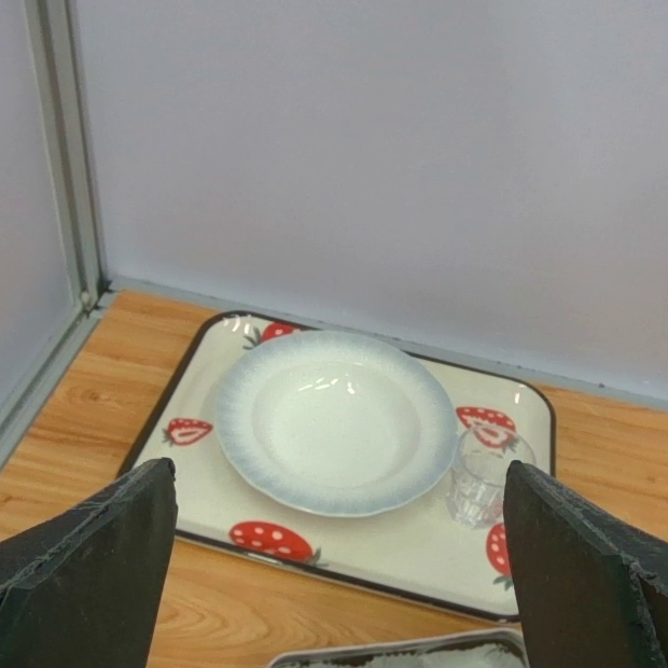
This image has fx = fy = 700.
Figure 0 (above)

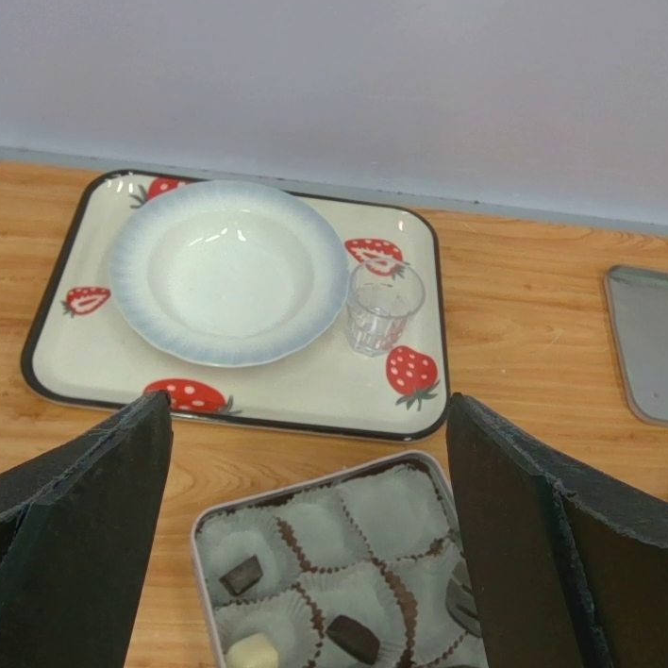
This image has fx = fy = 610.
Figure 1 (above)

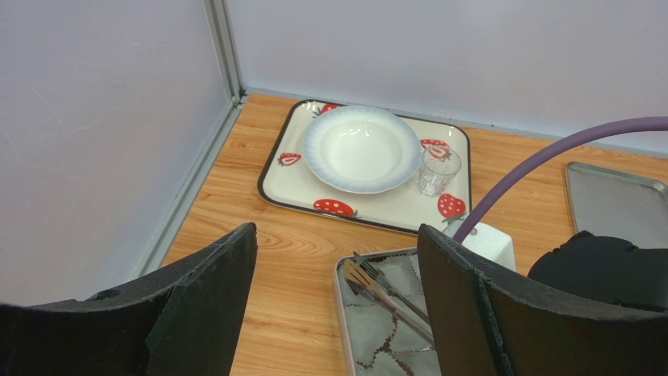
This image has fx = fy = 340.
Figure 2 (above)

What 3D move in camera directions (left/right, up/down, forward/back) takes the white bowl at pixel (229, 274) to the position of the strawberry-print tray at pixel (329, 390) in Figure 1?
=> right 0.091 meters; down 0.103 meters; back 0.037 meters
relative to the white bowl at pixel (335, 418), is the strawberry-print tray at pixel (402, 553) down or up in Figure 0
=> down
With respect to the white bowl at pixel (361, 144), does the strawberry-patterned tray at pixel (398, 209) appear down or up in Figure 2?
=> down
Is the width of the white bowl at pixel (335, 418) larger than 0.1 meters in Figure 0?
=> yes
